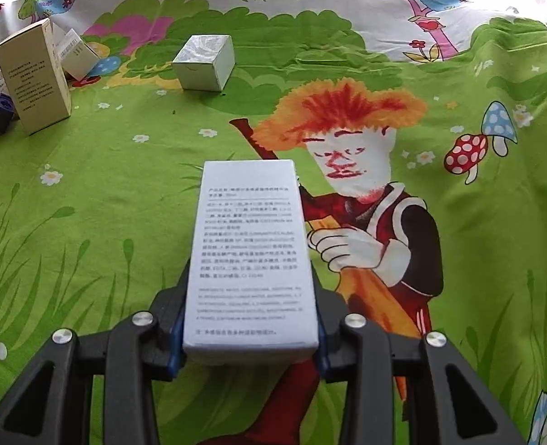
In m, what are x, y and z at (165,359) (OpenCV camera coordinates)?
(-0.030, 0.040, 0.069)

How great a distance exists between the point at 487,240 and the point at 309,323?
0.108m

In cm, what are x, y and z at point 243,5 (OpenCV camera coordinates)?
(-2.9, -24.4, 24.6)

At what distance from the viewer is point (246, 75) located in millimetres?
223

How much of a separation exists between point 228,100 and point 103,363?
0.206 metres

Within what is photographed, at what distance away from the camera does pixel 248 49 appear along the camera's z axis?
23.5 cm

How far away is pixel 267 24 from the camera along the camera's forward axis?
239 millimetres

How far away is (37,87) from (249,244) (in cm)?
23.2

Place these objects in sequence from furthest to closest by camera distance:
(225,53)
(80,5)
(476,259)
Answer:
(80,5) → (225,53) → (476,259)

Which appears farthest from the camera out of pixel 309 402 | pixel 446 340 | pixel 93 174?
pixel 93 174

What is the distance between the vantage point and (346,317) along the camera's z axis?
0.272ft

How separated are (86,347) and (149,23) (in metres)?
0.354

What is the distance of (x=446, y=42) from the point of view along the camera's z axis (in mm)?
191

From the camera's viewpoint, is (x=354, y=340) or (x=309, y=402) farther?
(x=309, y=402)

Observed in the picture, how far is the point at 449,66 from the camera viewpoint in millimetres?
176

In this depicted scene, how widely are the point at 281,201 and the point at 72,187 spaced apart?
14.1 cm

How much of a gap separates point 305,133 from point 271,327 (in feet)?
0.486

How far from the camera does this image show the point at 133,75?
0.773ft

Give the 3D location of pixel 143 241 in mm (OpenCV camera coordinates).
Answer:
(-67, 11, 134)

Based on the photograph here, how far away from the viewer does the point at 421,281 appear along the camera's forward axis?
0.439 feet

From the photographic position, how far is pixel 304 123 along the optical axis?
0.197m

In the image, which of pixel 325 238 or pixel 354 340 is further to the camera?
pixel 325 238

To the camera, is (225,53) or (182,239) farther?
(225,53)
